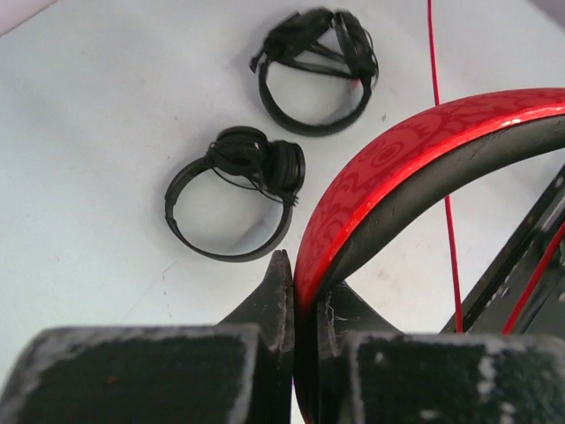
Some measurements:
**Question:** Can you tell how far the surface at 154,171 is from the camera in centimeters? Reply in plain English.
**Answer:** Relative to the camera, the surface at 154,171 sits at a depth of 51.3 cm.

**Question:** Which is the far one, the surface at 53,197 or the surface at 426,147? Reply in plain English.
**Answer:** Of the surface at 53,197 and the surface at 426,147, the one with the larger depth is the surface at 53,197.

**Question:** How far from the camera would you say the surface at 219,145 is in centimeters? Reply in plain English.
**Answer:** The picture puts the surface at 219,145 at a depth of 46.0 cm.

